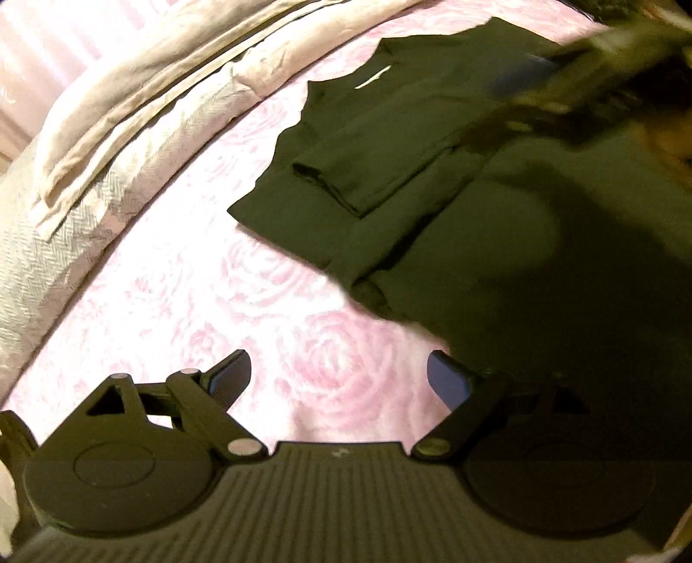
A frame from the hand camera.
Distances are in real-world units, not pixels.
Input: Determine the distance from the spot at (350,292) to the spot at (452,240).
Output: around 9 cm
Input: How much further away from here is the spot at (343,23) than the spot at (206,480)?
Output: around 34 cm
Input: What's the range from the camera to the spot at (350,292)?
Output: around 24 cm
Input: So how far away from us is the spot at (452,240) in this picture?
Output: around 24 cm
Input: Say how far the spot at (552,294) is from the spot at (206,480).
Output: around 24 cm
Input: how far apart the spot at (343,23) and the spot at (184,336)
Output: around 50 cm
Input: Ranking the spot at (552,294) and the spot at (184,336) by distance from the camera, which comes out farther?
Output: the spot at (184,336)
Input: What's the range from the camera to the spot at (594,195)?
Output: around 22 cm
